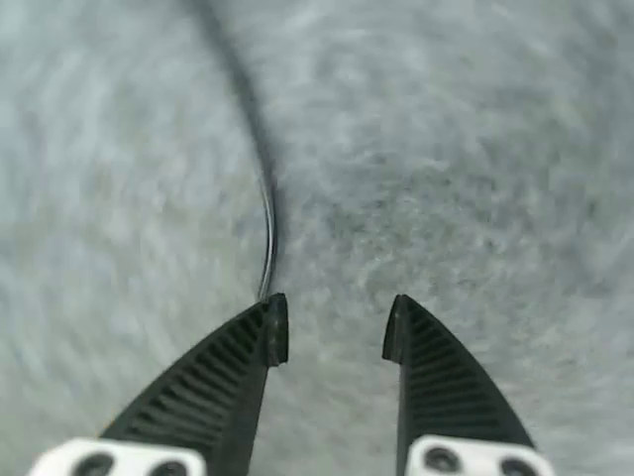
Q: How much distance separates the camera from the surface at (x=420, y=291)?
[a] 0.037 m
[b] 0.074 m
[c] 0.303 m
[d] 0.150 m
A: [d] 0.150 m
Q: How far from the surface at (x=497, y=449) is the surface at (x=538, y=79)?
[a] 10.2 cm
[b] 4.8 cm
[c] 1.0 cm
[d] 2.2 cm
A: [a] 10.2 cm
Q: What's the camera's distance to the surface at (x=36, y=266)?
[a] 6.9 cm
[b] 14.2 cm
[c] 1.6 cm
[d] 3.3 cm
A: [b] 14.2 cm
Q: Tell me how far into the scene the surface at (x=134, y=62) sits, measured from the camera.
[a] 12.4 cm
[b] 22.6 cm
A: [a] 12.4 cm
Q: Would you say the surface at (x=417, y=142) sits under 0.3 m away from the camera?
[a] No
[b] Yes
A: [b] Yes
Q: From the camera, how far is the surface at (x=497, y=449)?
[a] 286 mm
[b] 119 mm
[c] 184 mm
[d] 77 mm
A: [d] 77 mm
